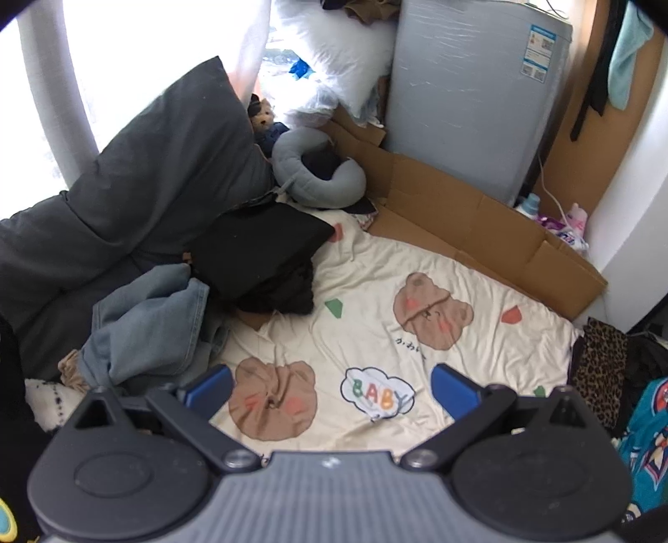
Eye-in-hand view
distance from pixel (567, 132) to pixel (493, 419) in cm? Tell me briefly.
Around 105.6 cm.
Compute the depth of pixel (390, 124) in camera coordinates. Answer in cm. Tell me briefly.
It's about 81.6 cm away.
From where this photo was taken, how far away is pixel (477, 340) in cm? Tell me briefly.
Maybe 70.5 cm.
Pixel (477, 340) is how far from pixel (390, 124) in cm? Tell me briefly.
About 66.2 cm.
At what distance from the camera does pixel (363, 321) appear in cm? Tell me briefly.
About 72.9 cm.
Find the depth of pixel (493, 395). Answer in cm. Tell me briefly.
Depth: 8.7 cm.
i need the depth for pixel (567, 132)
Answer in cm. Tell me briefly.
65.3 cm or so.
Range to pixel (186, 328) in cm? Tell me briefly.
52.3 cm or so.
